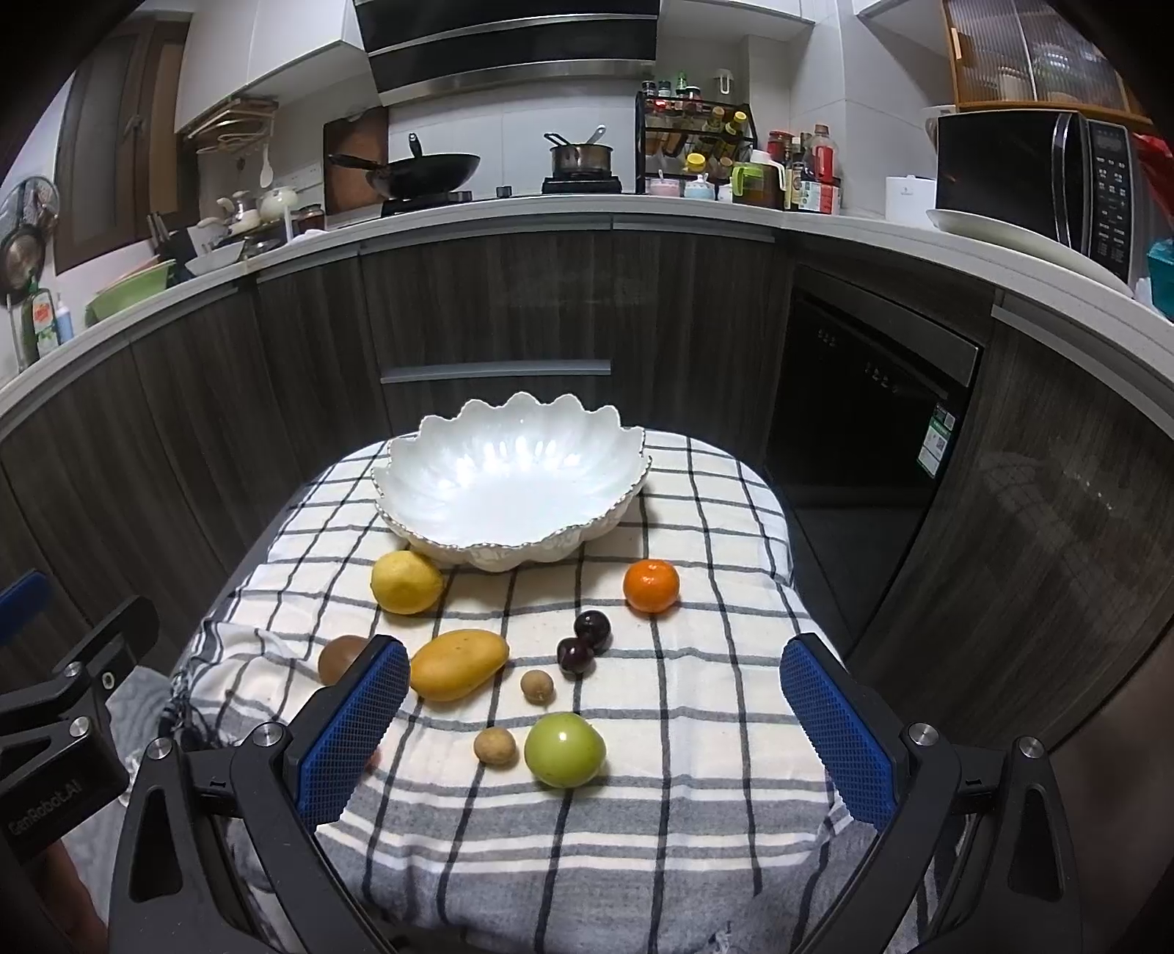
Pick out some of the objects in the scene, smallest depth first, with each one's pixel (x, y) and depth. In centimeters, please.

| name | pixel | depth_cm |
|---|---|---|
| green round fruit | [563, 750] | 22.8 |
| small brown longan | [493, 746] | 24.8 |
| yellow mango | [452, 665] | 28.6 |
| small brown longan | [538, 687] | 29.2 |
| yellow lemon | [404, 582] | 33.8 |
| orange tangerine | [651, 586] | 35.3 |
| white scalloped bowl | [486, 487] | 51.2 |
| black wok | [420, 175] | 87.4 |
| metal saucepan | [589, 159] | 91.0 |

